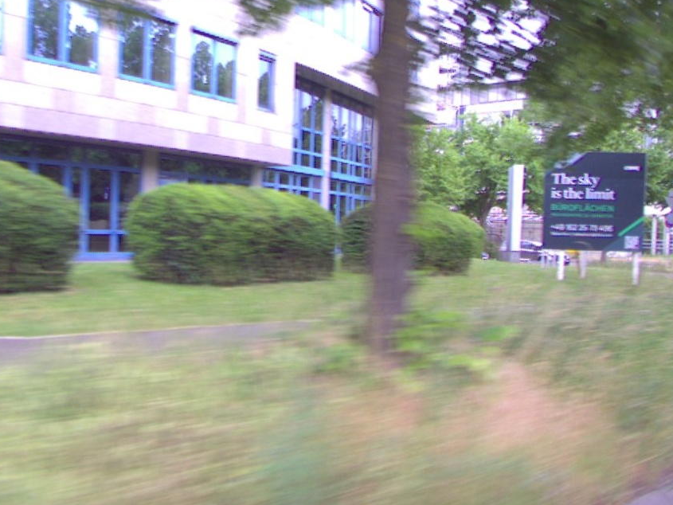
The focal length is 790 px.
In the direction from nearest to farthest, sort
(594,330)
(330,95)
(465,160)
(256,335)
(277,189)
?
(256,335), (594,330), (277,189), (330,95), (465,160)

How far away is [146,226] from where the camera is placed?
51.3ft

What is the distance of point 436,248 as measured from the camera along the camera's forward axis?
23.1m

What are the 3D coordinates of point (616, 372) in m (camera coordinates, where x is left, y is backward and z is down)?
(-1.79, -5.71, 0.76)

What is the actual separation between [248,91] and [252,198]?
9.17 metres

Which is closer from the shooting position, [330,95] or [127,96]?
[127,96]

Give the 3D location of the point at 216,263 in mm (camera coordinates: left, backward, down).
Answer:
(2370, -15565, 209)

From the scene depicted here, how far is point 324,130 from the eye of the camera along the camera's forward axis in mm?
32812

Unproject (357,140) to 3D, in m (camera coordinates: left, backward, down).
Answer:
(-0.84, -36.25, -4.81)

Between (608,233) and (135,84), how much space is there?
15.3 metres

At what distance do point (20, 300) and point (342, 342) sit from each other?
7.48m

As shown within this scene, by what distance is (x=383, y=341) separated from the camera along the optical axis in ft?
16.9

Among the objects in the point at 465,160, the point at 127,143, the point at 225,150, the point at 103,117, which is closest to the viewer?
the point at 103,117

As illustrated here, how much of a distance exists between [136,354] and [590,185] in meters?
23.4

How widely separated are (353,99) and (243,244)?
67.7 feet

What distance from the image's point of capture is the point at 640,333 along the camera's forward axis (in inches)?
308

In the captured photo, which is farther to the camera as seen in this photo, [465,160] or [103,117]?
[465,160]

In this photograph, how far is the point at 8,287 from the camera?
1212 cm

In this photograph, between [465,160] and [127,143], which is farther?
[465,160]

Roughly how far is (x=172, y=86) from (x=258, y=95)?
166 inches

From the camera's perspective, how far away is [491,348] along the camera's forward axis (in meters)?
5.41

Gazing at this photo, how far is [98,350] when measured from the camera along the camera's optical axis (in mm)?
4811

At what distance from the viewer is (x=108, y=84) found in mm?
19860
